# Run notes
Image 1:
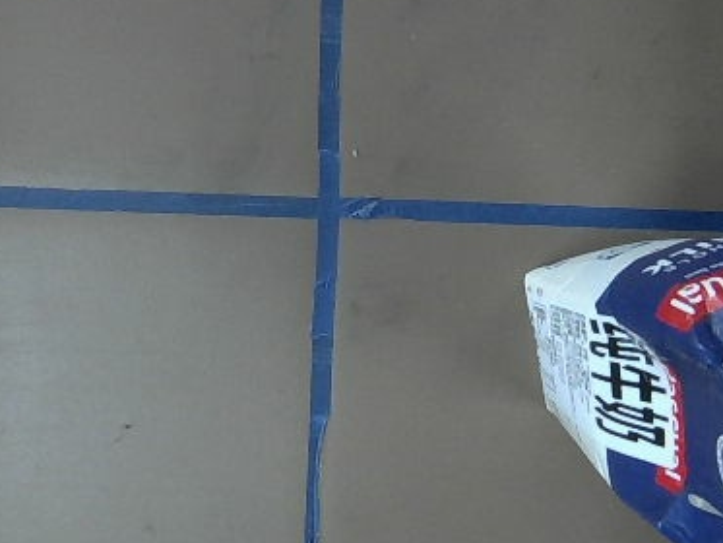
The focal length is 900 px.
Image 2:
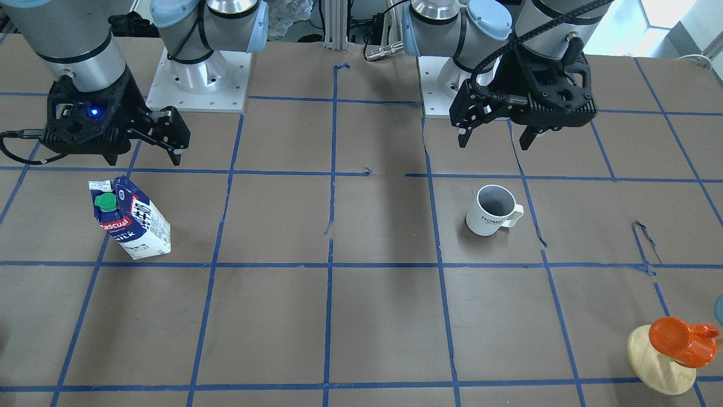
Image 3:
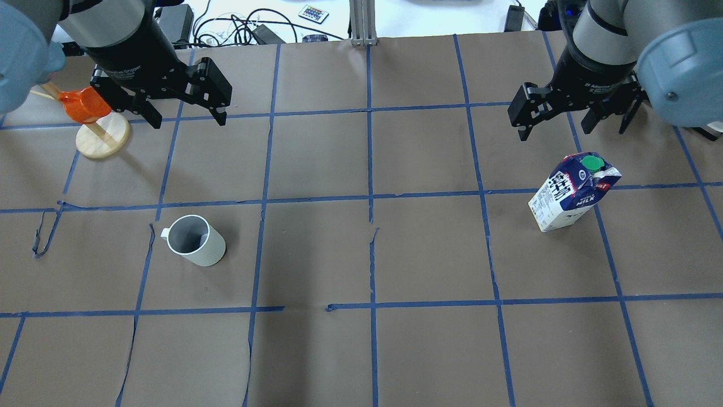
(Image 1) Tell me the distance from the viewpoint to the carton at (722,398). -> 255 mm
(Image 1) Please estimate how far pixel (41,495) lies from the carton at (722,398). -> 329 mm
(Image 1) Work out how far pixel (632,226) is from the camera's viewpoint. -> 429 mm
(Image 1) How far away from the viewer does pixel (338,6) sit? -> 414 mm
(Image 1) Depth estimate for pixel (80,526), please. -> 446 mm
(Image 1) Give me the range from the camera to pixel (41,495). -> 444 mm
